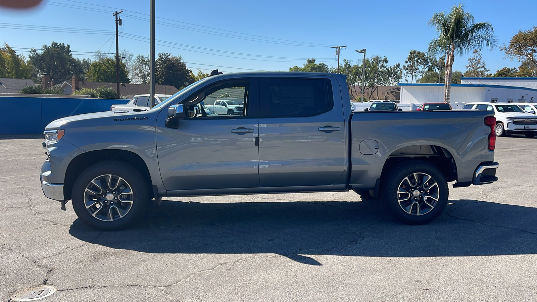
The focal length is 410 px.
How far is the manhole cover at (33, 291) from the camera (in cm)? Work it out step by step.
Edge pixels: (11, 298), (56, 289)
Actual size: about 41.0 cm
Size in the image = sqrt((56 - 11)^2 + (298 - 289)^2) = 46 px
Depth = focal length * actual size / size in the image = 410 * 41.0 / 46 = 365.4 cm
